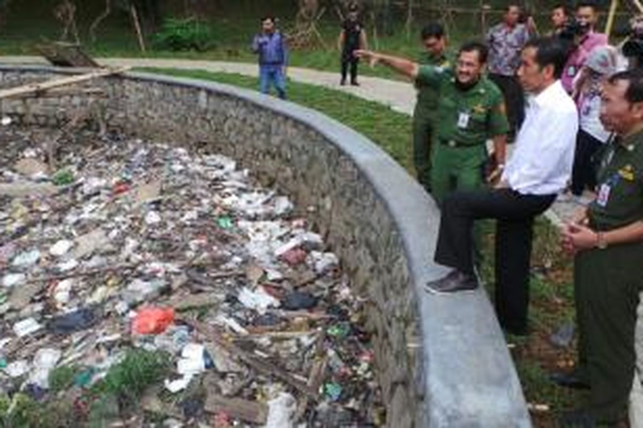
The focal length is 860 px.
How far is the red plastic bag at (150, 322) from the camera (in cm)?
721.5
